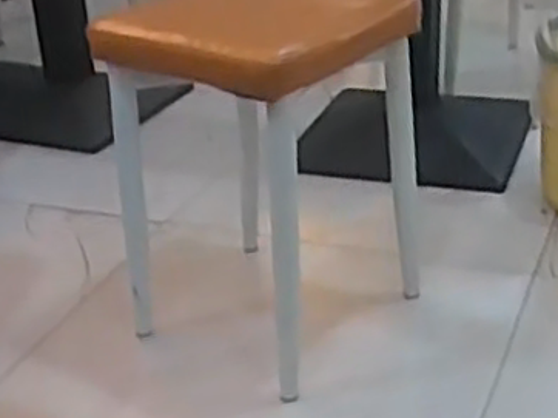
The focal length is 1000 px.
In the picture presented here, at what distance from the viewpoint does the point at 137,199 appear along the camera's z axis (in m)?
1.267

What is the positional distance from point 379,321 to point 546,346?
0.729ft

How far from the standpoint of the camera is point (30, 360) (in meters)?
1.315

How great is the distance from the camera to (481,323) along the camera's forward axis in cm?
135.7

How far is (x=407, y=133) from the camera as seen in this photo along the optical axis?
1.310 metres

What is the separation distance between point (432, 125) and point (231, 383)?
727mm

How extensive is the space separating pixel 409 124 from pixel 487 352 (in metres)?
0.311

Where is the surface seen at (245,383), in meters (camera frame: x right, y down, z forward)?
(-0.042, 0.219, 1.252)

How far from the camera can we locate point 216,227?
1.649m

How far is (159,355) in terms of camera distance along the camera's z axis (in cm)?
133.2

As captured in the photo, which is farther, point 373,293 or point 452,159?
point 452,159

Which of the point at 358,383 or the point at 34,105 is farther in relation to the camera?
the point at 34,105

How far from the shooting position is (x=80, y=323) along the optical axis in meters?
1.391

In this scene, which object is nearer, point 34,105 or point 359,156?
point 359,156

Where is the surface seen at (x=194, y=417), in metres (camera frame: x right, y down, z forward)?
(-0.102, 0.253, 1.208)

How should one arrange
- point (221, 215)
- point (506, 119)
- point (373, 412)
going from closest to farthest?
point (373, 412) → point (221, 215) → point (506, 119)

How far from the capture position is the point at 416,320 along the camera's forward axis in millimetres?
1366

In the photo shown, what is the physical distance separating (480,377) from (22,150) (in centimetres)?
120.7

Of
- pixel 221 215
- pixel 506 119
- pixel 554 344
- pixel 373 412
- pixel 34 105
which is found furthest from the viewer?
pixel 34 105

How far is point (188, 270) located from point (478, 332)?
45.1 cm

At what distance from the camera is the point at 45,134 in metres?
2.176

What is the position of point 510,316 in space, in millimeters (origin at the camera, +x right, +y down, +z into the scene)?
(316, 147, 1362)

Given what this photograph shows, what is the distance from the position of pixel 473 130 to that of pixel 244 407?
2.649 ft
